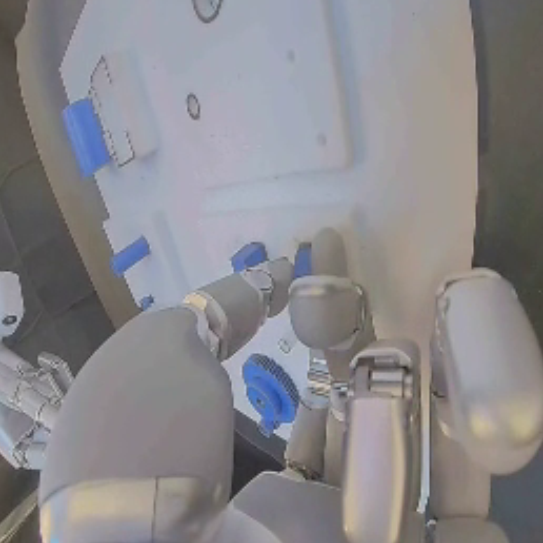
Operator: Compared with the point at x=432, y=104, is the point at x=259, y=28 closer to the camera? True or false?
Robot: False.
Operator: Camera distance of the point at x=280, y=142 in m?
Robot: Approx. 0.131 metres.
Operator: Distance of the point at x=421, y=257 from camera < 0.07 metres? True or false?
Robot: False.
